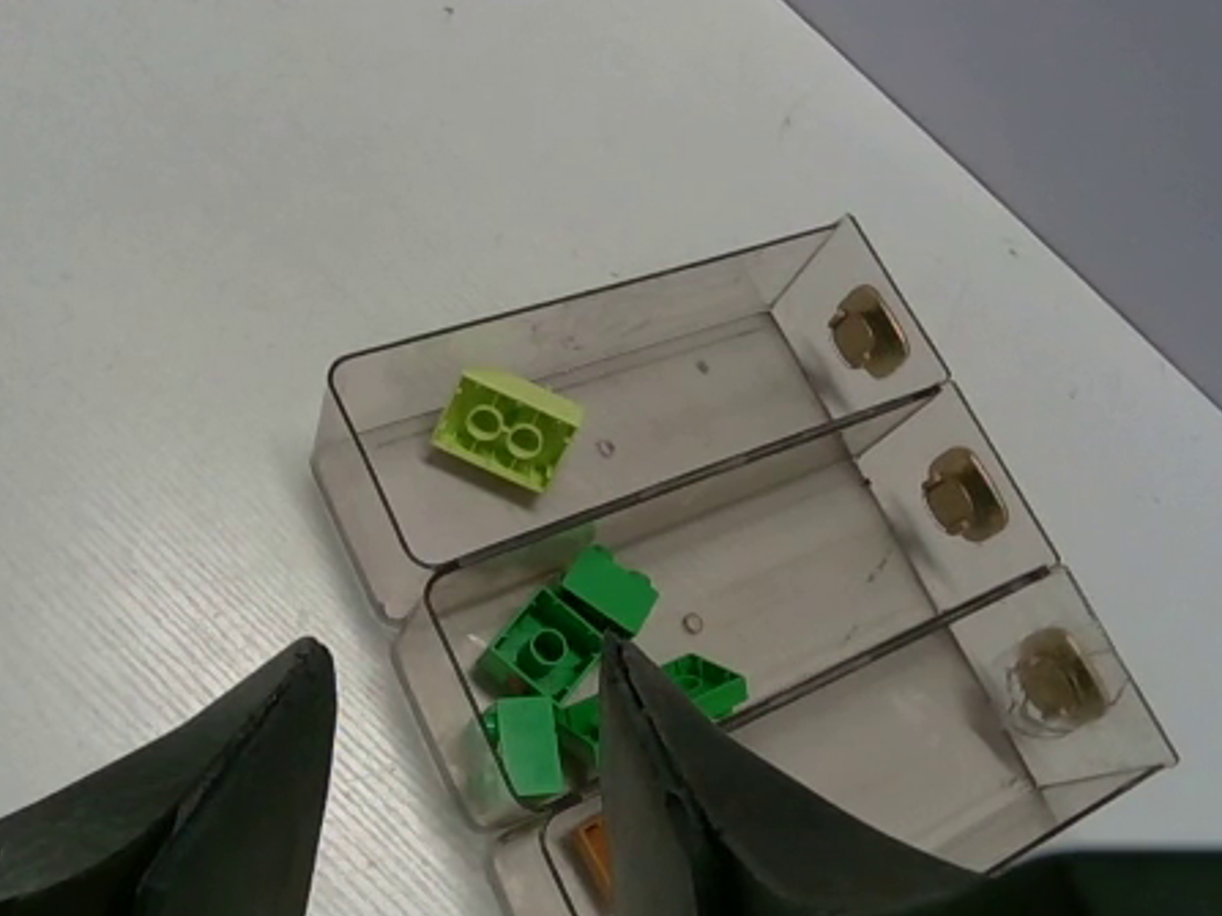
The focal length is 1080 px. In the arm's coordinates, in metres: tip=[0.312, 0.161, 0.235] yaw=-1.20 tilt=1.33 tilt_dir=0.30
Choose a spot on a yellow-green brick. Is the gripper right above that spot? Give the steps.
Yellow-green brick: at (509, 430)
Where the gripper would land: (297, 875)
Gap right in the image ≈ 0.060 m
Gap up in the image ≈ 0.156 m
Image right, in the arm's axes = (cos(yaw), sin(yaw)) = (cos(-1.20), sin(-1.20)) = (0.362, -0.932)
Image up, in the arm's axes = (-sin(yaw), cos(yaw)) = (0.932, 0.362)
Move = gap right × image right + gap up × image up = 0.060 × (0.362, -0.932) + 0.156 × (0.932, 0.362) = (0.167, 0.001) m
Goal = tip + move = (0.312, 0.161) + (0.167, 0.001) = (0.479, 0.162) m
Distance to move = √(0.167² + 0.001²) = 0.167 m
Lined up (within 0.02 m)? 0.167 ≥ 0.02, so no
